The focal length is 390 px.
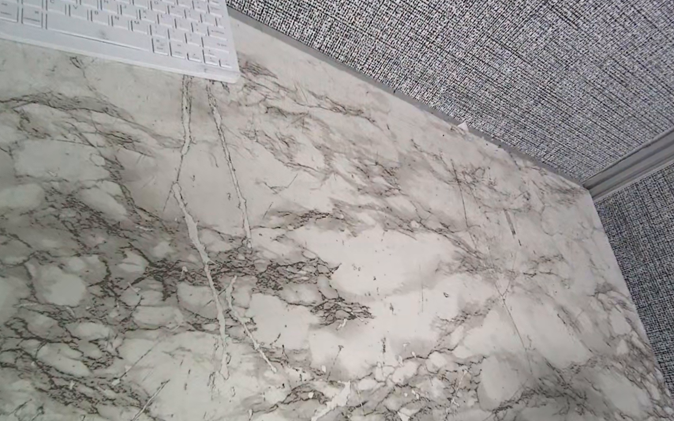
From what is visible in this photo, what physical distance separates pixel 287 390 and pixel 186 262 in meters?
0.12

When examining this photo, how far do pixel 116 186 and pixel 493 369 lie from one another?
410 millimetres

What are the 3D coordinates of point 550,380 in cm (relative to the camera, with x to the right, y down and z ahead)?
(25.2, 19.0, 47.3)

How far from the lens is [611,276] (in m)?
0.68

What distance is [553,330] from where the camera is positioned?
20.50 inches

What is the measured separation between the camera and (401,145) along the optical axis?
530mm

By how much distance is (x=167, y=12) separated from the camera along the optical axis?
1.320 feet

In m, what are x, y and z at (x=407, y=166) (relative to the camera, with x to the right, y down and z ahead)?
(0.091, -0.053, 0.514)

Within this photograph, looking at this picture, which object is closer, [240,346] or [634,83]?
[240,346]

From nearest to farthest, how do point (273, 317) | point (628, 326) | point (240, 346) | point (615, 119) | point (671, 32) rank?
point (240, 346) → point (273, 317) → point (671, 32) → point (628, 326) → point (615, 119)

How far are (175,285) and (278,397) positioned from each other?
0.367 ft

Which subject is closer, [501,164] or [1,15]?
[1,15]

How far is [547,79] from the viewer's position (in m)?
0.64

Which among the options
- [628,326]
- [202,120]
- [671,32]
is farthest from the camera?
[628,326]

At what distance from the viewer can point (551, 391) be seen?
46.3 centimetres

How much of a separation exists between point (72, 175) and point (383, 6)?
1.393ft

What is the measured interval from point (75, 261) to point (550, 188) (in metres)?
0.72

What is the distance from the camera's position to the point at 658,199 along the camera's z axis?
750mm

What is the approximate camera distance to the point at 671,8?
559 millimetres

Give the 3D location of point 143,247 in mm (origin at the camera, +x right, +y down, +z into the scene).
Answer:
(-147, 27, 284)

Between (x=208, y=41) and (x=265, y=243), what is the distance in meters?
0.23

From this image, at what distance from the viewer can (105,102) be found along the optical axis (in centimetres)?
32.2

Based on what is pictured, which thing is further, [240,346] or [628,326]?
[628,326]
